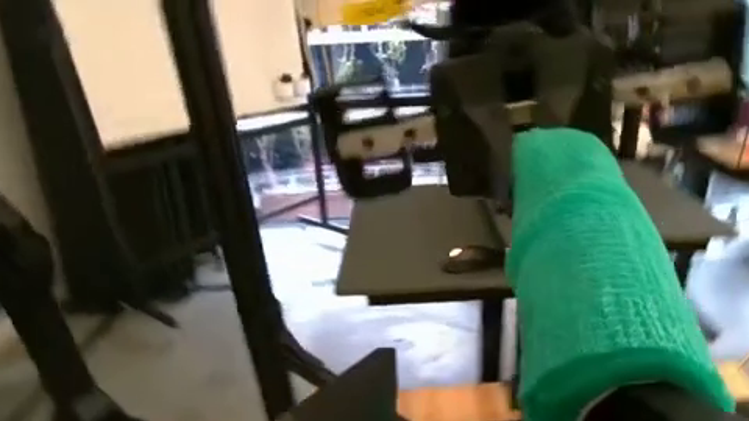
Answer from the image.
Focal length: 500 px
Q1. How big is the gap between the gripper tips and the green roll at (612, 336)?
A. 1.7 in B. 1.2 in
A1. B.

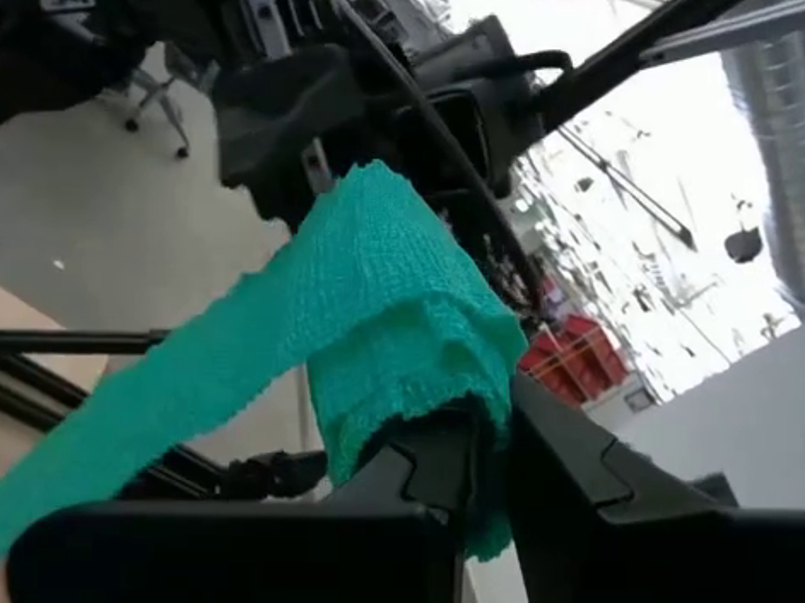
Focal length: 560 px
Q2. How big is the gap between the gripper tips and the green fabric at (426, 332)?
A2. 0.9 in.

